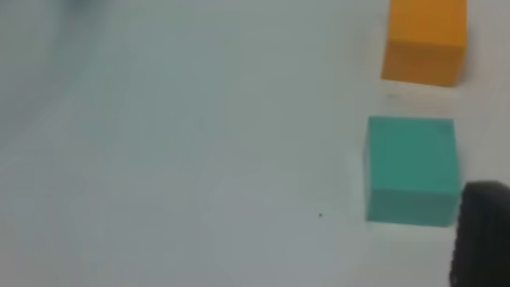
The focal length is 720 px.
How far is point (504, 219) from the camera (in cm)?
10.2
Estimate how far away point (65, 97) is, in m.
0.43
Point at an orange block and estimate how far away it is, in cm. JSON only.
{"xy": [426, 46], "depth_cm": 38.8}
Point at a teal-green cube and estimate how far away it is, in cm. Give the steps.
Pixel: (410, 156)
Opposite edges: (411, 224), (415, 119)
Apparent size = √((415 − 411)² + (224 − 119)²) = 105 px
True size ≈ 5.2 cm
Depth = focal length × true size ÷ apparent size = 720 × 5.2 ÷ 105 = 35.7 cm
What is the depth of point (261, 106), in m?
0.41
